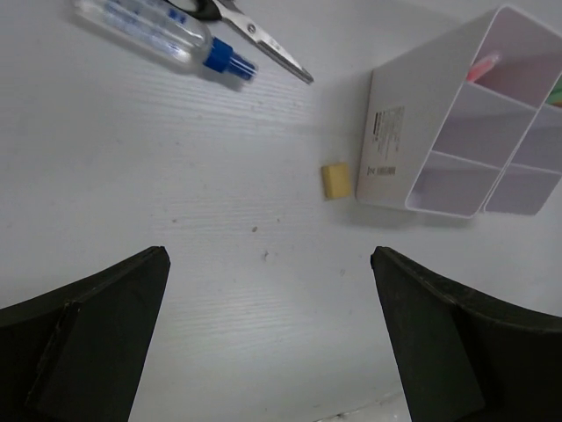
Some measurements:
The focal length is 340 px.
[request] How far forward of the tool tip is the scissors at (204, 13), along the tool axis? No need to be exact.
[reply] 0.21 m
[request] Should the hand be moved left or right to match up with the scissors at (204, 13)?
[reply] Left
